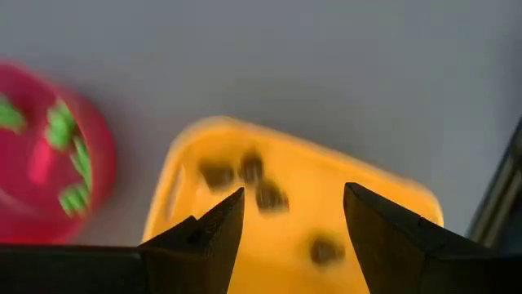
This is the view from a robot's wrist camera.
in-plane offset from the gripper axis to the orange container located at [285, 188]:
right by 6 mm and down by 38 mm
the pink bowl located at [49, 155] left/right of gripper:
left
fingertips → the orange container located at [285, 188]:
87 mm
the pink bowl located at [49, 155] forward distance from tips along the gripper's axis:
77 mm
